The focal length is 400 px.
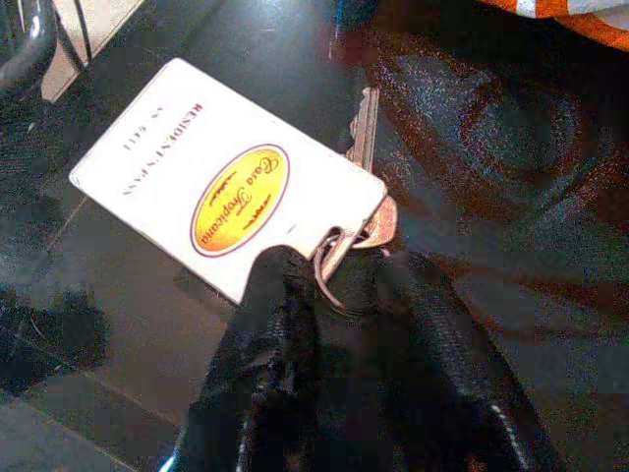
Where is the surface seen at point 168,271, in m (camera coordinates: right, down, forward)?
(-0.044, 0.012, 0.119)

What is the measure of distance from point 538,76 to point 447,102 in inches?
1.44

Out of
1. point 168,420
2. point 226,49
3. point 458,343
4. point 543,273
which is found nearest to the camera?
point 458,343

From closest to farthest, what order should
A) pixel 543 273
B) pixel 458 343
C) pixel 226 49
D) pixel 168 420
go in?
1. pixel 458 343
2. pixel 168 420
3. pixel 543 273
4. pixel 226 49

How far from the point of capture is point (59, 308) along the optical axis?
0.11 m

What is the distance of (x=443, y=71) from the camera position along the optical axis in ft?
0.48

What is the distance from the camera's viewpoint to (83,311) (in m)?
0.11

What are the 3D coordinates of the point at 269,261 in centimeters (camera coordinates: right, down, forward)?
(-1.1, 0.7, 9.6)

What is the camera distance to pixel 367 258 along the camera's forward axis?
0.11m

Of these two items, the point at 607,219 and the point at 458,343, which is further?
the point at 607,219

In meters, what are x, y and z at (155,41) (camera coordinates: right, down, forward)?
(-0.061, -0.073, 0.151)

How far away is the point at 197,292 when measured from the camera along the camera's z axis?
0.381 ft

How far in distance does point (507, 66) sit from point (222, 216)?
4.67 inches

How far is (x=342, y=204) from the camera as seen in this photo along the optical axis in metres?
0.11

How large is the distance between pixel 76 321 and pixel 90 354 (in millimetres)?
11

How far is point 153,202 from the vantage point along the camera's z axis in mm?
117

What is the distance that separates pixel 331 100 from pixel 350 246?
0.06 metres

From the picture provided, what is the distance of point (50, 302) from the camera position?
11.2 centimetres

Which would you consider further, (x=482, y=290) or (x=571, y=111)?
(x=571, y=111)

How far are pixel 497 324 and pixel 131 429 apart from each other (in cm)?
10.1

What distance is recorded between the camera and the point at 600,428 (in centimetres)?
10.0

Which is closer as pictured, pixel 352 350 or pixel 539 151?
pixel 352 350
